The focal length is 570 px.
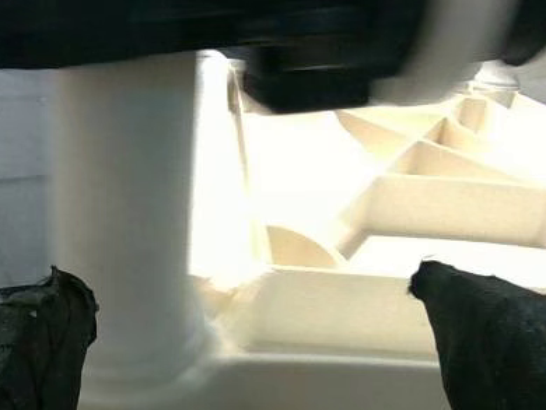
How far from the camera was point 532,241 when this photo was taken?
0.313m

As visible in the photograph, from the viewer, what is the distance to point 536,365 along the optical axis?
2.80 inches

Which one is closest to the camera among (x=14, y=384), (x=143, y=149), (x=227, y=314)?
(x=14, y=384)

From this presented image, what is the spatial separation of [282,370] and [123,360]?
4.8 cm

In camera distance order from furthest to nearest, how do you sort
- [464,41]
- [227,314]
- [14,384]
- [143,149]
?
[227,314], [143,149], [464,41], [14,384]

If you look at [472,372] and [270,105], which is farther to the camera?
[270,105]

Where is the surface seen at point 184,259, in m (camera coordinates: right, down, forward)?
(-0.024, 0.015, 0.153)

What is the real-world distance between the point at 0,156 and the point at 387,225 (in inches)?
10.34

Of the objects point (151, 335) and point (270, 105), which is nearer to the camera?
point (270, 105)

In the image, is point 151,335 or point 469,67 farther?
point 151,335

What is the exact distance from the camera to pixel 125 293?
0.146 m

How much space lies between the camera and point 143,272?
0.476ft

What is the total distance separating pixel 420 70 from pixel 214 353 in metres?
0.101

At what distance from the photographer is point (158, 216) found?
0.463ft

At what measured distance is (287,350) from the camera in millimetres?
178

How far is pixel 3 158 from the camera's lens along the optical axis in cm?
37.7

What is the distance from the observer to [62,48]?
0.100 m

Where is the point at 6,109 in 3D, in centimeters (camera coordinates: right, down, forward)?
(-22.8, -8.2, 47.5)

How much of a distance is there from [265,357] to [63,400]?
0.092m

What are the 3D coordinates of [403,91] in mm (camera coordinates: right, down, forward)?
(26, -23, 119)

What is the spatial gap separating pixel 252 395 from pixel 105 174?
0.275ft

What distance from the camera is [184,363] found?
162 millimetres
